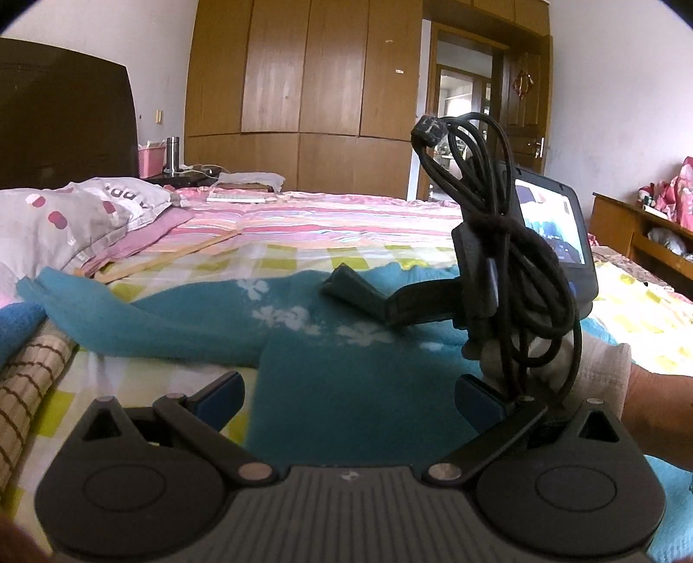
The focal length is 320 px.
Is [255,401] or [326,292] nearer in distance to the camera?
[255,401]

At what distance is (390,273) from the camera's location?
0.45 metres

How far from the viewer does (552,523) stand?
0.126ft

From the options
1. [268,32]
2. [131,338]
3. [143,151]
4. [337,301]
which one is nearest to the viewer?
[131,338]

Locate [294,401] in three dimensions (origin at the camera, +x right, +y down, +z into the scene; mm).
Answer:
(-39, 70, 215)

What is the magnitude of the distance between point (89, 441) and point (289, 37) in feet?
8.10

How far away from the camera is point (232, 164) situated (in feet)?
6.64

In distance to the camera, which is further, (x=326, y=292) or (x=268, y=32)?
(x=268, y=32)

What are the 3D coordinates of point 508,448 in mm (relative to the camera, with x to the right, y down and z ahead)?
(39, 36, 66)

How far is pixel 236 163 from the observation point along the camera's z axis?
2024 mm

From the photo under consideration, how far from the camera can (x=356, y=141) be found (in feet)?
6.80

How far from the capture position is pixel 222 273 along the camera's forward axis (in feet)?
1.42

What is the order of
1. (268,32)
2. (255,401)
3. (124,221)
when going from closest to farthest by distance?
(255,401) → (124,221) → (268,32)

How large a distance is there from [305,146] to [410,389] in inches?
85.01

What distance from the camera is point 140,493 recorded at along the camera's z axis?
44 mm

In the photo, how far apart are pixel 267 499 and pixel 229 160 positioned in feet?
7.75

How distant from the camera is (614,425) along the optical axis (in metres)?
0.06

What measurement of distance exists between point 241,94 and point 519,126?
230.4 centimetres

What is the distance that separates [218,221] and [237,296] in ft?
1.72

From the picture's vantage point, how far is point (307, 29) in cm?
163.0

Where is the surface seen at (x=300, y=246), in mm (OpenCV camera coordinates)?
(-96, -105, 612)

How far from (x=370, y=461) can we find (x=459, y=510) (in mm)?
150

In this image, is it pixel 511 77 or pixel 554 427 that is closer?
pixel 554 427
